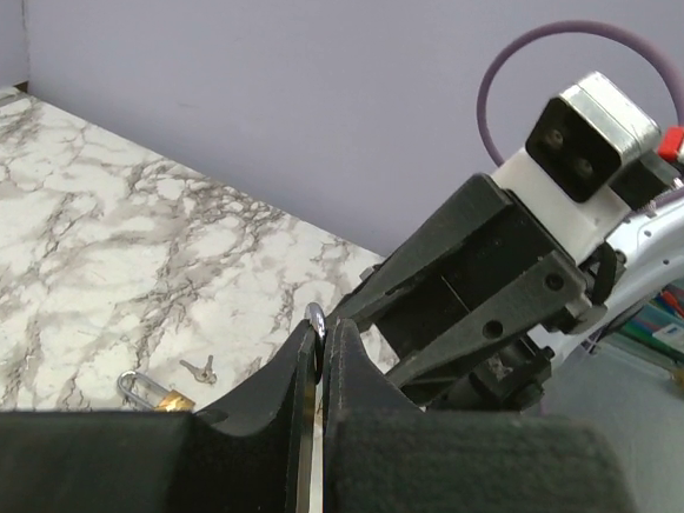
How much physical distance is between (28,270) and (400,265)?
45.3cm

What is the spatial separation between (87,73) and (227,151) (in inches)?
9.78

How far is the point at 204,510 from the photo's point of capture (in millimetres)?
36

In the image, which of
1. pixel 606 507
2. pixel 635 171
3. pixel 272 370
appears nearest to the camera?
pixel 606 507

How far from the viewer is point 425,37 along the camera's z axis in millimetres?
617

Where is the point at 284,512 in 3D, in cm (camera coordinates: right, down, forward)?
(-0.8, 3.5, 6.1)

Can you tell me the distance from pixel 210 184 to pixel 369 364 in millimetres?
681

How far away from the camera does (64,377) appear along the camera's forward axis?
41.5 cm

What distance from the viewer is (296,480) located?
0.067 meters

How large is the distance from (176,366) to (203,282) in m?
0.129

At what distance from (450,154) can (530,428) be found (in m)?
0.697

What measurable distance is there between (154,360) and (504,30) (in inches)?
22.70

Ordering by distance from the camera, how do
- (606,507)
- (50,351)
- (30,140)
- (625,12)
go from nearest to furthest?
(606,507) < (50,351) < (625,12) < (30,140)

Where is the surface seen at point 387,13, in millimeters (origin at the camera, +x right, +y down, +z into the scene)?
(60, -319, 612)

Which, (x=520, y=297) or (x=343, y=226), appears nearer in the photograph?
(x=520, y=297)

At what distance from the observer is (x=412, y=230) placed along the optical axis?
774mm

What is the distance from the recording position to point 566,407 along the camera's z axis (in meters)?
0.644

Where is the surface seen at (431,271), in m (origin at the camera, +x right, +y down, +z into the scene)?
(0.044, 0.007, 0.226)

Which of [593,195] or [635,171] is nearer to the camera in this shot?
[635,171]

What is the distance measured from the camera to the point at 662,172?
0.180 metres

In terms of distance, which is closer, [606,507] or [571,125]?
[606,507]

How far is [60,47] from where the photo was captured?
0.727 meters

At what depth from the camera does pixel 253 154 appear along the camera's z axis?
2.486 ft
